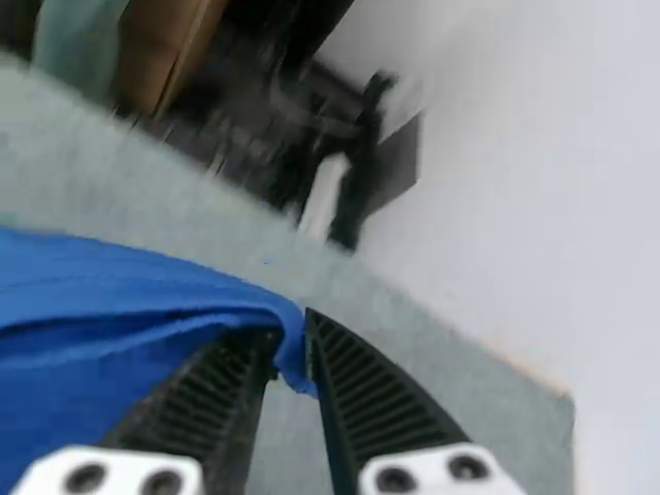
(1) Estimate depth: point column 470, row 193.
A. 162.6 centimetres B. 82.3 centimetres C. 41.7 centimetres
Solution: B
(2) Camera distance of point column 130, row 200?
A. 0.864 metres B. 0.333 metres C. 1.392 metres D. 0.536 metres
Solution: B
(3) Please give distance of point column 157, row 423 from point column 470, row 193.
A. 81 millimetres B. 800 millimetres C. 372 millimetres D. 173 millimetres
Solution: B
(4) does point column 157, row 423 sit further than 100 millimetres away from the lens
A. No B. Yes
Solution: A
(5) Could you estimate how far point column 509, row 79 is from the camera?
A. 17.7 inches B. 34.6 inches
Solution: B
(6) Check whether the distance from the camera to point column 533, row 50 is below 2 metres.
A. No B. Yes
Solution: B
